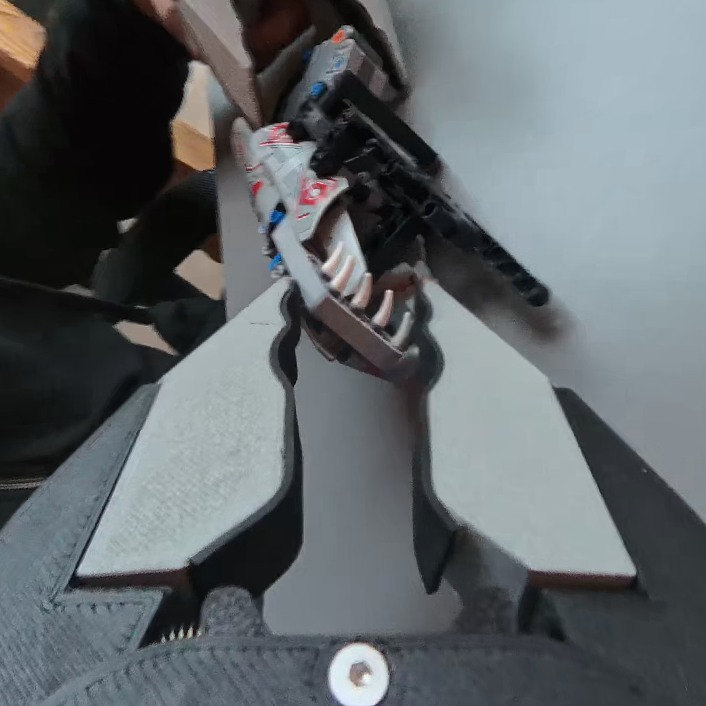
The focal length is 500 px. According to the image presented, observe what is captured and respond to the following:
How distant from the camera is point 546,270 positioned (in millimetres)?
162

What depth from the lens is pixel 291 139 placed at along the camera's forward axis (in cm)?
18.6

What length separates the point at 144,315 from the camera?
15.30 inches

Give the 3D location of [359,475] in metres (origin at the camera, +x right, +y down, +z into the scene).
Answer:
(0.003, 0.045, 0.190)

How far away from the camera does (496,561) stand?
6.6 cm

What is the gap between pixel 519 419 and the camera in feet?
0.285

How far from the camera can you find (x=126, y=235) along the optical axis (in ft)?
1.640

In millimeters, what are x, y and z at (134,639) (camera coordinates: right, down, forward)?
(-24, 32, 58)

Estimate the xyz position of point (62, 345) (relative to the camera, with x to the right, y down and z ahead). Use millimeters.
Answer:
(-200, -6, 348)

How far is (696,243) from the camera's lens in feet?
0.441

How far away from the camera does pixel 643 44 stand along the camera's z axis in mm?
161

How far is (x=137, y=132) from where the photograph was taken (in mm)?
382
